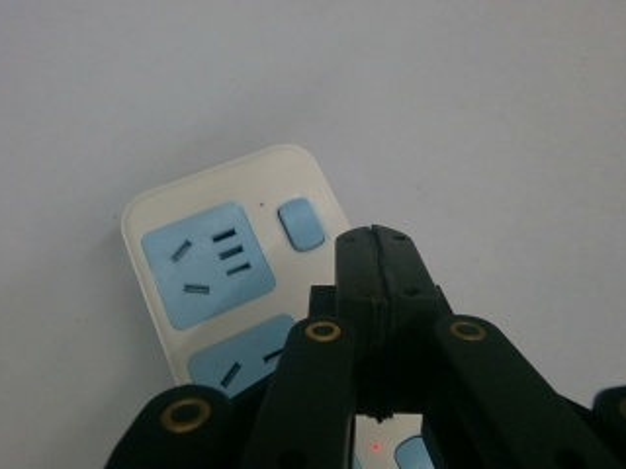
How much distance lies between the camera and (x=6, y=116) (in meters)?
0.182

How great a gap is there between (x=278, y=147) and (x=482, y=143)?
101 mm

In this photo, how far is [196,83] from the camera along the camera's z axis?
195 mm

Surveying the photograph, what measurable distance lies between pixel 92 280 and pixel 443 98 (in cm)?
17.3

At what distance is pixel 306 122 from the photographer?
19.3cm

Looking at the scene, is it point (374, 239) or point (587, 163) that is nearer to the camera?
point (374, 239)

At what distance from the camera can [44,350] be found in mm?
155

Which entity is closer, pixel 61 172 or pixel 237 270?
pixel 237 270

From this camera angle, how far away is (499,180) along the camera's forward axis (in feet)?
0.628

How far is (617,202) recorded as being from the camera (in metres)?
0.193

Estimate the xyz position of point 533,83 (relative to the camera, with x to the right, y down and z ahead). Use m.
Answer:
(0.112, -0.077, 0.211)

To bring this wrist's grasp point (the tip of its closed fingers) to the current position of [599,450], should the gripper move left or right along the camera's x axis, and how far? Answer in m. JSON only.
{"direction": "right", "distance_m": 0.017}

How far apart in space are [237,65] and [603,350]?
0.203 metres

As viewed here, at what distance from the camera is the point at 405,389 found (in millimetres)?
74

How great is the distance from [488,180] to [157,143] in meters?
0.147

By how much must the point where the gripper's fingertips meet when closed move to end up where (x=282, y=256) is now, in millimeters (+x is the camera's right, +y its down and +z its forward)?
(-24, 0, 30)

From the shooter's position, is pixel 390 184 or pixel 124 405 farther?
pixel 390 184

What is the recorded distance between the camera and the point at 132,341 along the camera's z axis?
0.517 ft

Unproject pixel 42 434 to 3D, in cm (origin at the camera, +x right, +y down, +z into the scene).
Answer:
(-9.1, 6.8, 14.6)

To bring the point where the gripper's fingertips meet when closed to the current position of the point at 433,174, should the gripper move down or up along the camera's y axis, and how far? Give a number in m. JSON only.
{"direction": "up", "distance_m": 0.034}

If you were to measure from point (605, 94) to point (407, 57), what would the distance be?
0.346 feet

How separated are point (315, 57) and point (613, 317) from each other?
0.178 metres

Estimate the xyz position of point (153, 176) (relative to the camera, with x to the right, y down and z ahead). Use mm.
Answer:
(-66, -24, 179)

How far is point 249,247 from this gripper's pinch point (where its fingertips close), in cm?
4.6

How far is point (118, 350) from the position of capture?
6.15 inches

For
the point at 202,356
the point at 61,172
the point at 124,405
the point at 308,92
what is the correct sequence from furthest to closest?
1. the point at 308,92
2. the point at 61,172
3. the point at 124,405
4. the point at 202,356

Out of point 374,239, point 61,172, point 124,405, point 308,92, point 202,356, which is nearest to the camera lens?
point 374,239
